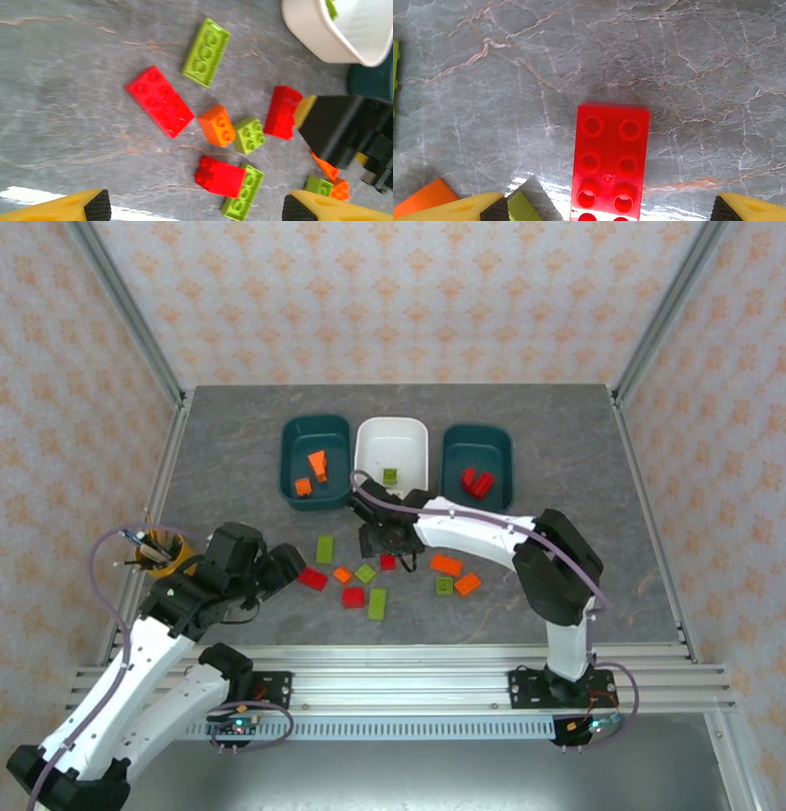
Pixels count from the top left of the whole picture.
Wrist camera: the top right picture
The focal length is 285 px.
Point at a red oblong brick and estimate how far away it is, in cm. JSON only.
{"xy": [611, 173], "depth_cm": 12.5}
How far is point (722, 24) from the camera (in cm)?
13.3
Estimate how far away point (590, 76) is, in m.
0.141
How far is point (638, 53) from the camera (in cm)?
13.8
